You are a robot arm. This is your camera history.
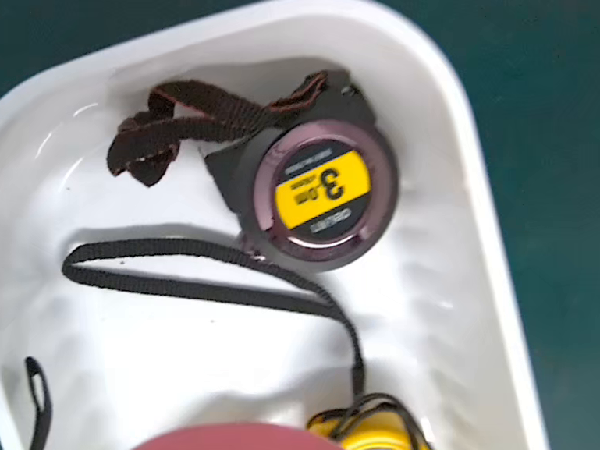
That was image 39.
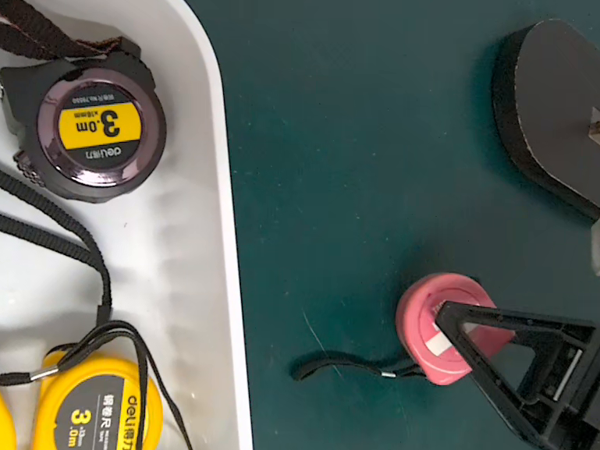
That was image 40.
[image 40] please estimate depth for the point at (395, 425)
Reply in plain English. 339 millimeters, roughly.
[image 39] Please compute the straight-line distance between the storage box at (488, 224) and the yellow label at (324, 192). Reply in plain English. roughly 54 millimeters
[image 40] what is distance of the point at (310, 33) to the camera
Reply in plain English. 314 millimeters from the camera.
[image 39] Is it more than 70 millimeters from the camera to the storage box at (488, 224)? Yes
